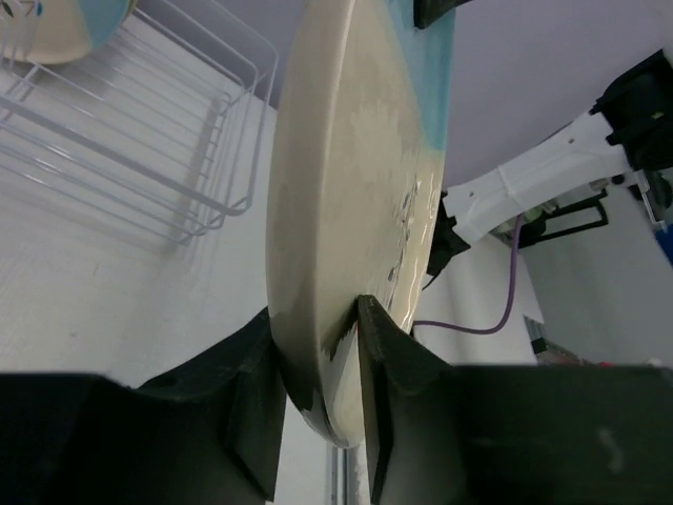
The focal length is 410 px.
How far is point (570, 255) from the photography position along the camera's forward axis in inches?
95.55

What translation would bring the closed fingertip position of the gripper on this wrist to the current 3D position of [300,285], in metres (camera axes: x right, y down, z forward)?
(-0.003, -0.010, -0.058)

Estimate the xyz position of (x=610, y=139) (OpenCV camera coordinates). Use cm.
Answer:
(27.3, -11.9, 40.9)

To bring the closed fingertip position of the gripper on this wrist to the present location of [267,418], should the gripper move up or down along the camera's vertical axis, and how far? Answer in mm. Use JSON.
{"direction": "down", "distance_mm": 21}

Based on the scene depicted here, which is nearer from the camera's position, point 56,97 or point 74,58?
point 74,58

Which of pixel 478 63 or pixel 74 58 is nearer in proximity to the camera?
pixel 74 58

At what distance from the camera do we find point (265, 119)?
0.65 metres

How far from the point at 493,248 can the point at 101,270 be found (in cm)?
88.9

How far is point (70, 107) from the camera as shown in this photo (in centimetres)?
43.2

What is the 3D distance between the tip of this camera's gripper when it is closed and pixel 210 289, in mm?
321

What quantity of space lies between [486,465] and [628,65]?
86.9cm

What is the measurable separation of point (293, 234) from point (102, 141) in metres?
0.44

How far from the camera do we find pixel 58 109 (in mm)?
421

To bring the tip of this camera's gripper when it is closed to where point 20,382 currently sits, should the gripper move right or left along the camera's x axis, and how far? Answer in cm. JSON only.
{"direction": "left", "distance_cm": 2.0}

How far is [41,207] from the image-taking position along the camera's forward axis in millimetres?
365

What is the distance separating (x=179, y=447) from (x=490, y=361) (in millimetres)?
776

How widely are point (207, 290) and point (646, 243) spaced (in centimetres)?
246.5

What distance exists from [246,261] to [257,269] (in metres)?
0.02

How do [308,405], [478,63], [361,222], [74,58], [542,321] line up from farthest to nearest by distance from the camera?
[542,321] > [478,63] > [74,58] > [361,222] > [308,405]

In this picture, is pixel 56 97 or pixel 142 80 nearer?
pixel 56 97

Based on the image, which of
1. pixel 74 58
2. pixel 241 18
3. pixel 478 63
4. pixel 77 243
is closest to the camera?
pixel 77 243

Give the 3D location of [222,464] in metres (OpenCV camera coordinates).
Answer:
(-0.018, 0.032, 0.064)

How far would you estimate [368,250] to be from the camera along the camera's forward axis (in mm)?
156

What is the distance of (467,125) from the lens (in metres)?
0.76

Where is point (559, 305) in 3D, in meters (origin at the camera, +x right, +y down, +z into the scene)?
(1.294, 0.280, 2.393)

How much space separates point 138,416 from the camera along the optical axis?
43 millimetres

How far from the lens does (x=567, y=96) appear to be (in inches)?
28.21
